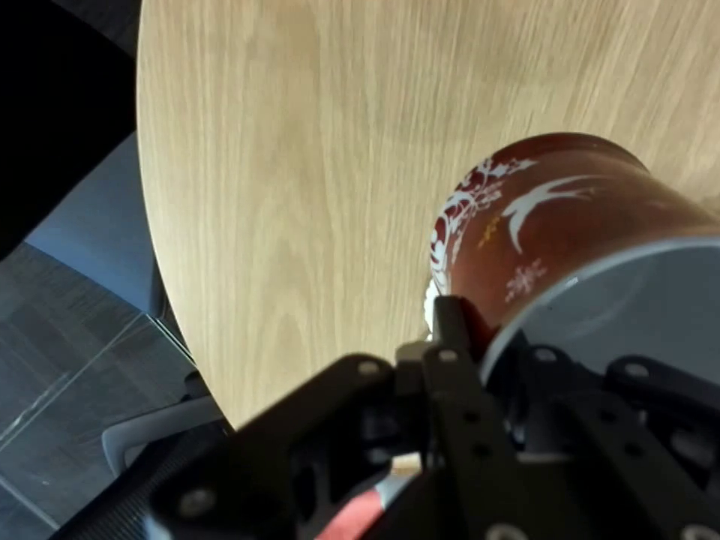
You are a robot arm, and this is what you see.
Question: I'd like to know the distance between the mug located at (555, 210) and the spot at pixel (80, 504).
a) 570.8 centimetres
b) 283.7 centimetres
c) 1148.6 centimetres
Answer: b

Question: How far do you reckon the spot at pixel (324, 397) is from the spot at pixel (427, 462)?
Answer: 2.5 centimetres.

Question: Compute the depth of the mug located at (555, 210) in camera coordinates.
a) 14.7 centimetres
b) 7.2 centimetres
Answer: a

